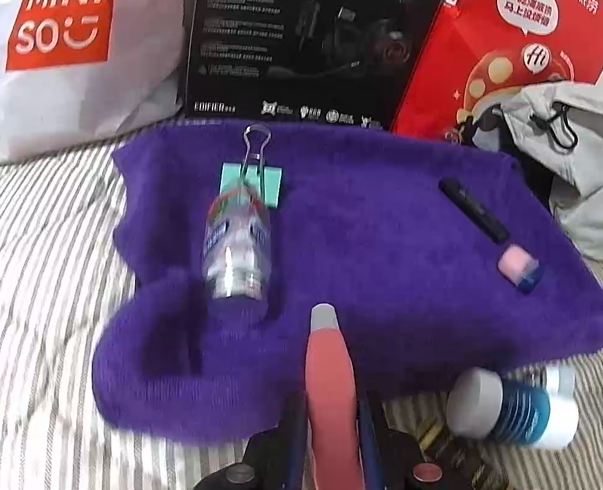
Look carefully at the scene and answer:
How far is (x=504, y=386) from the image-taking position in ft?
0.512

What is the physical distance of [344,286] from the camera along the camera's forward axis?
22.1 cm

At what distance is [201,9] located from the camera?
0.868 feet

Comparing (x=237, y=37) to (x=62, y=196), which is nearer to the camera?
(x=62, y=196)

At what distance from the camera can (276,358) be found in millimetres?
178

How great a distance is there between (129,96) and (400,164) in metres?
0.244

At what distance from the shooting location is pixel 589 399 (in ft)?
0.640

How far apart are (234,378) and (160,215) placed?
11.0 cm

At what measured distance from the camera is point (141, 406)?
12.8 centimetres

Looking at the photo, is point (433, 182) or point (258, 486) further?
point (433, 182)

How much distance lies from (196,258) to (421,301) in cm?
14.1

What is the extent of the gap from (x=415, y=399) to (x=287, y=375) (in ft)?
0.269

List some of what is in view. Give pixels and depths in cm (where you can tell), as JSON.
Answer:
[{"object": "clear bottle", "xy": [236, 245]}, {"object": "purple towel", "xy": [367, 249], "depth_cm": 24.9}, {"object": "red-and-grey utility knife", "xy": [333, 420], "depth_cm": 10.7}]

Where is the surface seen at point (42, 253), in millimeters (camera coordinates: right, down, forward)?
(-174, -2, 206)

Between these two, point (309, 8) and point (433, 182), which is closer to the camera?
point (309, 8)

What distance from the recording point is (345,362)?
11.9 centimetres

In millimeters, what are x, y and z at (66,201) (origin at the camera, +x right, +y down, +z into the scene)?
(-178, -40, 242)

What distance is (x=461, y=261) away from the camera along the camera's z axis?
260 mm
